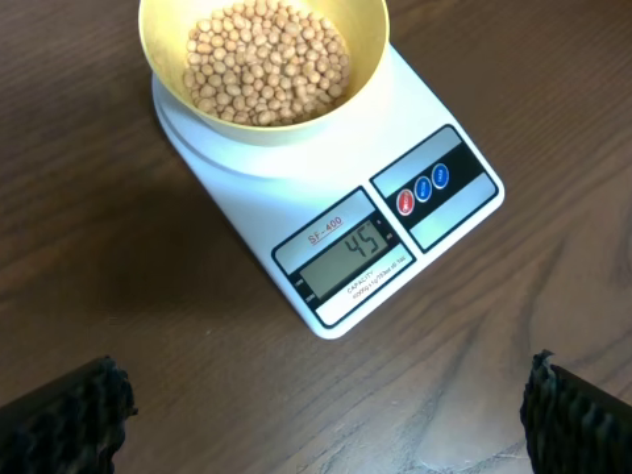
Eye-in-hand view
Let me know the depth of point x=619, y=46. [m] 0.321 m.
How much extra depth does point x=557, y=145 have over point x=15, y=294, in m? 0.050 m.
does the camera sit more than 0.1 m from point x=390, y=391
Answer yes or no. Yes.
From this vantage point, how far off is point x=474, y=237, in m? 0.273 m.
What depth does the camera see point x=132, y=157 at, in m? 0.269 m.
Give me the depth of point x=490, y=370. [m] 0.252 m.
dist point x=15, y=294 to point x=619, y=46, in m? 0.449 m.
